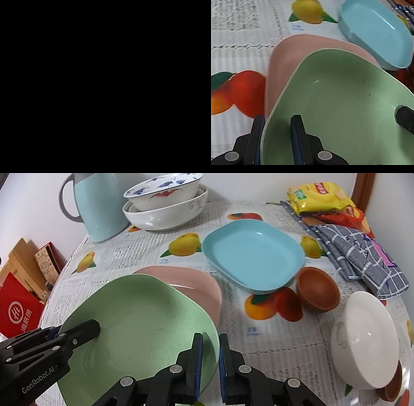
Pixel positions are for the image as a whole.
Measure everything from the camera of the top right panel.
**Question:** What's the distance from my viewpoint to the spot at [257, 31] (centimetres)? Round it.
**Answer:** 22 centimetres.

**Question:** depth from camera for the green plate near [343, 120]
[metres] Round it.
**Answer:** 0.16 metres.

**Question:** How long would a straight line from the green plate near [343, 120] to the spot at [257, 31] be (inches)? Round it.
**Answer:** 6 inches.

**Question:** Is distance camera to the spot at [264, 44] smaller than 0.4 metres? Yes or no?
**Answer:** Yes.

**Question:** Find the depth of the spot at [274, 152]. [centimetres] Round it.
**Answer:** 11 centimetres.

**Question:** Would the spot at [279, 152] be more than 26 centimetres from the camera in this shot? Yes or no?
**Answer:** No.

